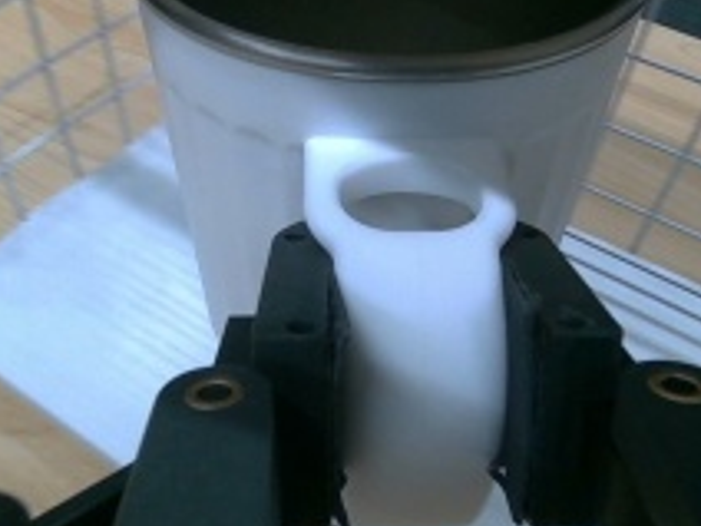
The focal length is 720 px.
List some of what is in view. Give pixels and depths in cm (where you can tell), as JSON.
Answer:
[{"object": "white mug", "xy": [391, 107]}, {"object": "white shelf", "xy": [84, 306], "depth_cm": 22.3}]

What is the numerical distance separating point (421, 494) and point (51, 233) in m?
0.195

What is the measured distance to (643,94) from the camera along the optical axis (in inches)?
13.28

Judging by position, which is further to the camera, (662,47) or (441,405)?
(662,47)

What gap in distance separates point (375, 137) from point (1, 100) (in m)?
0.274

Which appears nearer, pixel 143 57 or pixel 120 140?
pixel 120 140

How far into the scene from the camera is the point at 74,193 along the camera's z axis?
0.253 meters

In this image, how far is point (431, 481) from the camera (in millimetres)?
82

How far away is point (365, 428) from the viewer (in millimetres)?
79

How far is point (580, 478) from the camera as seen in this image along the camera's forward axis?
76 millimetres

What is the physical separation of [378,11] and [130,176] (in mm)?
128

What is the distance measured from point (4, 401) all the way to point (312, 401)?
180 mm

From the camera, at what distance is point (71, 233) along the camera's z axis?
0.242 metres

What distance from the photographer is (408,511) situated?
3.36 inches

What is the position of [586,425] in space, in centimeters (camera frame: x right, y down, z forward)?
(2.4, 1.6, 7.3)

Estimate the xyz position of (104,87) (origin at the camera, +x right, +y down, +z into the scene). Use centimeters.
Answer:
(-11.0, -7.9, 31.7)

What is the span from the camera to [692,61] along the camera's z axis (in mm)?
359

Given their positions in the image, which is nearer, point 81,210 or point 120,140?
point 81,210
